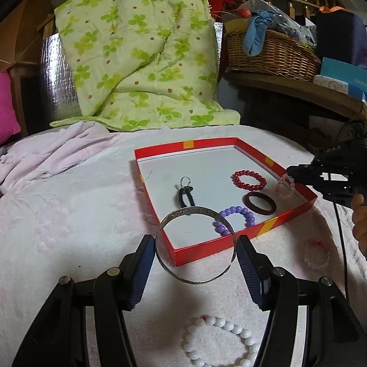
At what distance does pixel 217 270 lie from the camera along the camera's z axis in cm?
17.0

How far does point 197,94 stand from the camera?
773 millimetres

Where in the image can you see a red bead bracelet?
(249, 178)

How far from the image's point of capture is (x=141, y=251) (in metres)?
0.097

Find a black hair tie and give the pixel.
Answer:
[186, 195]

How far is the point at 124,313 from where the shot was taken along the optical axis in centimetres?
12.8

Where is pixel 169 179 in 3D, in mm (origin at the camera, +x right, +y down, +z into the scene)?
(-24, -7, 308)

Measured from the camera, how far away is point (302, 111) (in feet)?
2.377

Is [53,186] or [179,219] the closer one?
[179,219]

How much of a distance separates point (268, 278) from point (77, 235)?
0.241 meters

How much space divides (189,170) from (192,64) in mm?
744

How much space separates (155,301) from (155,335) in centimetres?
3.7

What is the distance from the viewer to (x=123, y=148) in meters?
0.459

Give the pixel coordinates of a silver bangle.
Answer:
[194,245]

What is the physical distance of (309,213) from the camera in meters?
0.242

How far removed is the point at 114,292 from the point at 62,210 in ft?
0.831

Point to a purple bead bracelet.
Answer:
(235, 220)

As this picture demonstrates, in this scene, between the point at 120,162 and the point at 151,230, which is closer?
the point at 151,230

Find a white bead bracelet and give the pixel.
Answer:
(220, 343)

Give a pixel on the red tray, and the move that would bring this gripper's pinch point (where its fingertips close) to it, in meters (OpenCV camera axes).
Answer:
(202, 255), offset (0.014, 0.038, 0.052)

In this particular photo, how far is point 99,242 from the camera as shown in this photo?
20.2 centimetres

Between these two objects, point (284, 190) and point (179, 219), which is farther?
point (284, 190)

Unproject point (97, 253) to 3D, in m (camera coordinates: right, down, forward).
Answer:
(-0.111, 0.086, 0.187)
